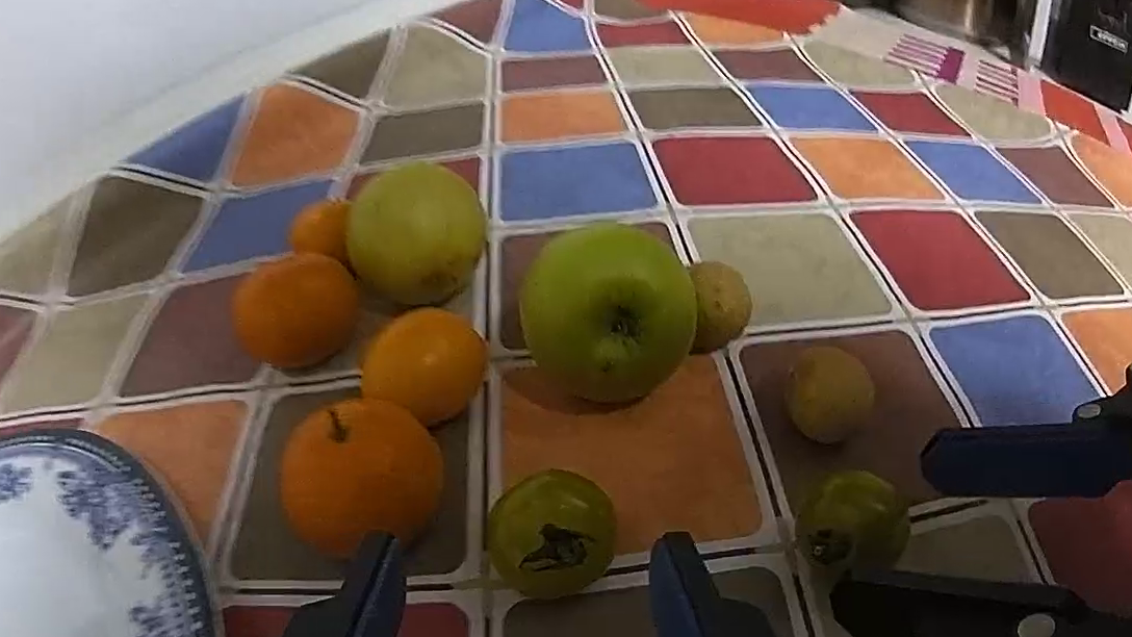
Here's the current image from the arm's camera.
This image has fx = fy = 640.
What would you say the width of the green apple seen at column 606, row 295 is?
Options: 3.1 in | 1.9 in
1.9 in
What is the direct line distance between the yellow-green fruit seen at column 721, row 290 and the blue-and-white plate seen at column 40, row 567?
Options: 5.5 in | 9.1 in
9.1 in
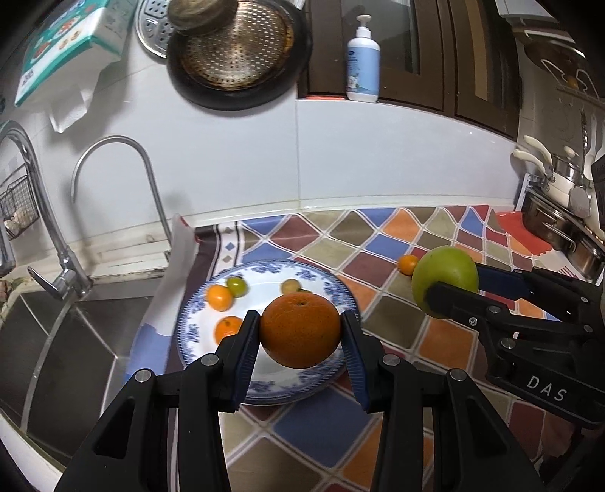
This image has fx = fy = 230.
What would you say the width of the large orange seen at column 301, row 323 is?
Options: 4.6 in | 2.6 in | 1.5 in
1.5 in
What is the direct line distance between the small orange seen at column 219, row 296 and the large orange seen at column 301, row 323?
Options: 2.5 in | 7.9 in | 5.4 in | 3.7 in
7.9 in
